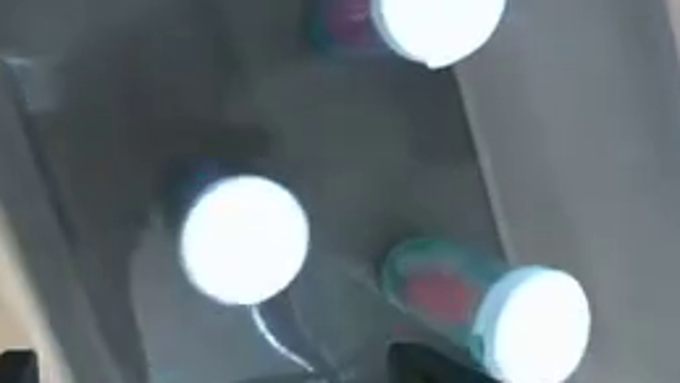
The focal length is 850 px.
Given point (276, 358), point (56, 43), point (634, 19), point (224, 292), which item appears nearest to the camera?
point (224, 292)

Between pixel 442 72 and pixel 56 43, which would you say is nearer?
pixel 56 43

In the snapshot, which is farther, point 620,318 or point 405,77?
point 620,318

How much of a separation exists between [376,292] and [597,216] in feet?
0.233

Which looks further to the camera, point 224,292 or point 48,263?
point 48,263

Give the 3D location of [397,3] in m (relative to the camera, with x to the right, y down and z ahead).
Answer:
(0.011, -0.038, 0.184)

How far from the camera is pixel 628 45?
27.6 cm

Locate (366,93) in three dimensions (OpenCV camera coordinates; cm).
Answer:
(0.6, -2.8, 25.4)

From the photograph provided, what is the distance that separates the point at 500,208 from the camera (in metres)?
0.271

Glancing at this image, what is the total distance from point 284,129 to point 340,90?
19 mm

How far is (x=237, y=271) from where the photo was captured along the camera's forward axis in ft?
0.589

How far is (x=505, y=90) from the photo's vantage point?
26.7cm

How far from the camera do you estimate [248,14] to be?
0.241m

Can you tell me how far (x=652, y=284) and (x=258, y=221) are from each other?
0.515ft

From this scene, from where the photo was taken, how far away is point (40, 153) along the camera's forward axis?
228mm

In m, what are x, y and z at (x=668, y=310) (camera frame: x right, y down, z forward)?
(0.099, 0.038, 0.292)

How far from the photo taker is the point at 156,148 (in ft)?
0.780

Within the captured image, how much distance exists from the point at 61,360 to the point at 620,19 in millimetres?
190

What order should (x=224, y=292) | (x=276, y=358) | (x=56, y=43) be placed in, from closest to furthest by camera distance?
(x=224, y=292), (x=56, y=43), (x=276, y=358)

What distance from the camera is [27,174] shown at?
8.95 inches

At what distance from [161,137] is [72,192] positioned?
3.0 cm

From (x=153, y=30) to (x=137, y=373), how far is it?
9.9 cm

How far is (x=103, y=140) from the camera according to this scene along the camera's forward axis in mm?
233
